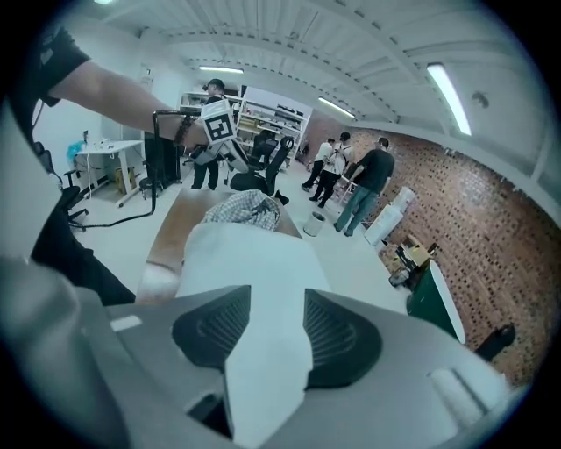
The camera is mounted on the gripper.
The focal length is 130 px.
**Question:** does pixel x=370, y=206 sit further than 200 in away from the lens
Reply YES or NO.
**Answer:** NO.

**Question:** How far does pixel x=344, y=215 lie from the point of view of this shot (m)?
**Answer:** 2.35 m.

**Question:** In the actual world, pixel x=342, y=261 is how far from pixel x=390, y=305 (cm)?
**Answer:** 97 cm.

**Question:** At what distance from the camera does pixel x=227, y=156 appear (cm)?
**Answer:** 33 cm.

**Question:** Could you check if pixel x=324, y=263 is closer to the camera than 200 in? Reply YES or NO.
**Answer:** YES.

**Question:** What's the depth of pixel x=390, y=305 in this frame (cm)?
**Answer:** 134 cm.

